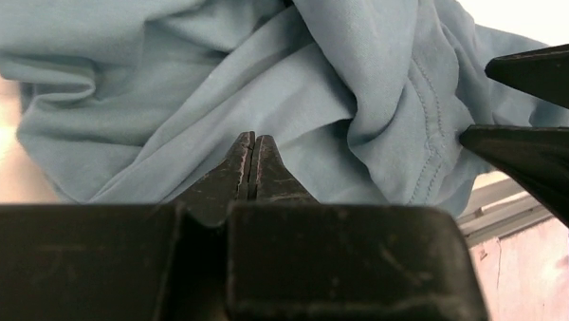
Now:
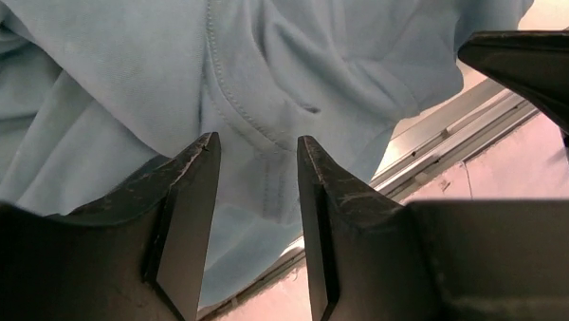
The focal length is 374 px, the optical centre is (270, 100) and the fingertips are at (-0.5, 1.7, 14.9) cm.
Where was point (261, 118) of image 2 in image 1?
[444, 113]
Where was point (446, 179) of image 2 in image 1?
[484, 250]
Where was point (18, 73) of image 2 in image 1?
[228, 12]
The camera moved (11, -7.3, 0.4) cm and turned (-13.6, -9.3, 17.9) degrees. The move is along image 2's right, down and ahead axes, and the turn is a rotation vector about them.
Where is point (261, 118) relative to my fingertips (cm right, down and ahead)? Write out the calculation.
Same point in image 1: (444, 113)
Lens distortion: small
Corrected for the turn = (444, 113) rotated by (13.6, 9.3, -17.9) degrees = (513, -52)
Parallax in x = 513 - 261 = 252 px
Pixels from centre = 513 - 270 = 243 px
Depth = (focal length * move right - pixels from centre * move ahead) / parallax = (374 * 11 - 243 * 0.4) / 252 = (4114 - 97.2) / 252 = 4016.8 / 252 = 15.9 cm
Right of the camera = (x - centre x) * depth / focal length = (261 - 270) * 15.9 / 374 = -0.4 cm
Down from the camera = (y - centre y) * depth / focal length = (118 - 100) * 15.9 / 374 = 0.8 cm
From the fingertips = (right, down, depth) - fingertips = (-0.4, 0.8, 15.9) - (-0.5, 1.7, 14.9) = (0.1, -0.9, 1.0) cm
Is that point where the fingertips would close? maybe
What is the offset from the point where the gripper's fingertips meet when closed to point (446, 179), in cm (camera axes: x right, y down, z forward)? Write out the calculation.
Same point in image 1: (484, 250)
Lens distortion: small
Corrected for the turn = (484, 250) rotated by (13.6, 9.3, -17.9) degrees = (586, 81)
Parallax in x = 586 - 446 = 140 px
Pixels from centre = 586 - 270 = 316 px
Depth = (focal length * move right - pixels from centre * move ahead) / parallax = (374 * 11 - 316 * 0.4) / 140 = (4114 - 126.4) / 140 = 3987.6 / 140 = 28.5 cm
Right of the camera: about 13.5 cm
Down from the camera: about 6.1 cm
From the fingertips = (right, down, depth) - fingertips = (13.5, 6.1, 28.5) - (-0.5, 1.7, 14.9) = (14.0, 4.4, 13.6) cm
Is that point where the fingertips would close? no
